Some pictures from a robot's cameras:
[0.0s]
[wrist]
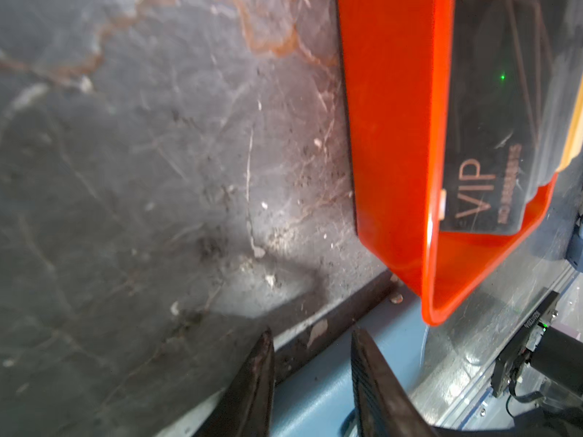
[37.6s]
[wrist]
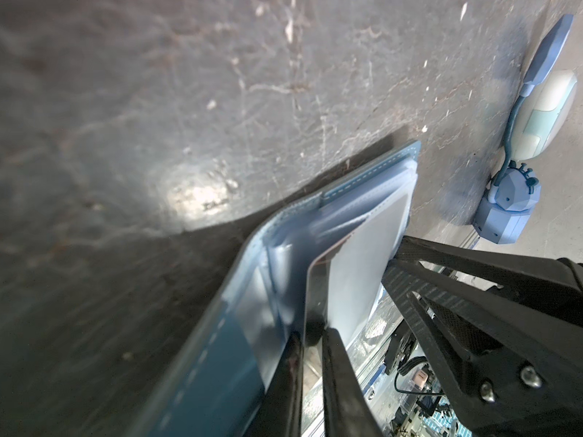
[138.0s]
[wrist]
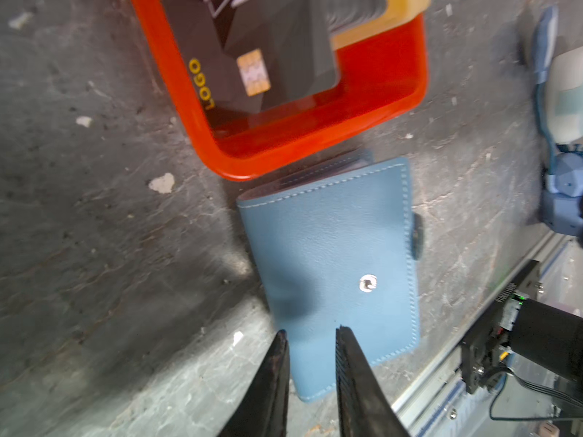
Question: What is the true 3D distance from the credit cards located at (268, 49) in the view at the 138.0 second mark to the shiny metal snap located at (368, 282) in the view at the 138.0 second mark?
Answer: Estimated: 3.9 inches.

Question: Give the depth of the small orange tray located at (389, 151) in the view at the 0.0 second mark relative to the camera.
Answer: I'd say 2.7 inches.

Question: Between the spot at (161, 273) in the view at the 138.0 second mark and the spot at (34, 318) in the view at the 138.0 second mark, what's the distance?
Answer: 1.4 inches or so.

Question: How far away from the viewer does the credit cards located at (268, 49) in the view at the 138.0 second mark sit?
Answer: 2.9 inches or so.

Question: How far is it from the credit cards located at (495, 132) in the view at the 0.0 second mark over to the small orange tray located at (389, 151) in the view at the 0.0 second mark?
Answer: Just about 1.3 inches.

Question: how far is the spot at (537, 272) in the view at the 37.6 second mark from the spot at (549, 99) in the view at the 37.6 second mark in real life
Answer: Close to 9.5 inches.

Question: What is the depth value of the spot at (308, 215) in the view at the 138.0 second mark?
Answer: Its depth is about 4.0 inches.

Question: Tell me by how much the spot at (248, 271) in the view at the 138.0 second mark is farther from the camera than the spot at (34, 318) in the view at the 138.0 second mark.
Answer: Around 1.2 inches deeper.

